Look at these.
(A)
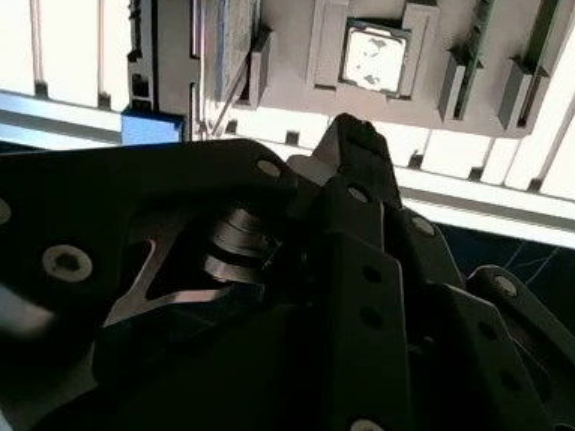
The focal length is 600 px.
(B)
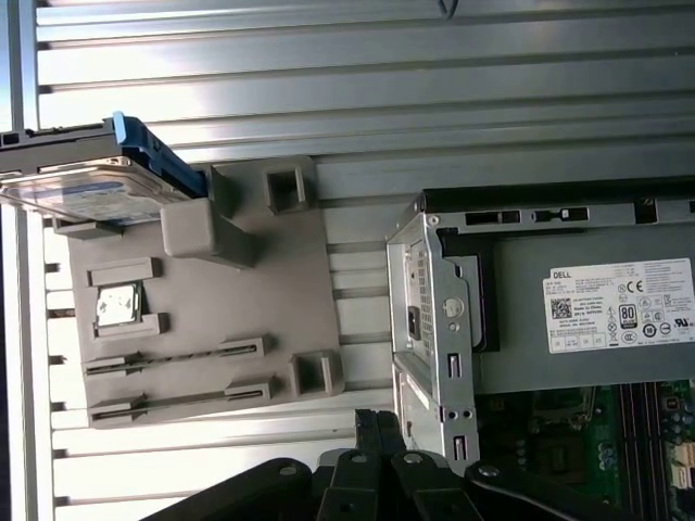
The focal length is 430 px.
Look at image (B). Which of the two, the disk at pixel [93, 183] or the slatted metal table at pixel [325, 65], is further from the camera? the slatted metal table
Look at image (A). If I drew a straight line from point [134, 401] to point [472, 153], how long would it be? 33.5 cm
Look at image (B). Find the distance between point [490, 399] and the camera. 34.3 cm
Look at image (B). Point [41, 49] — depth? 37.8 cm
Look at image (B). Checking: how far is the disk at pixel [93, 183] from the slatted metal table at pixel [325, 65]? 22.6 cm
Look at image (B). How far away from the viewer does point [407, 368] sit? 29.4 cm
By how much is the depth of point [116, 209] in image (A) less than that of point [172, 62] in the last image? 28.7 cm
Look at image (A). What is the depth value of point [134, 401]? 6.9 cm
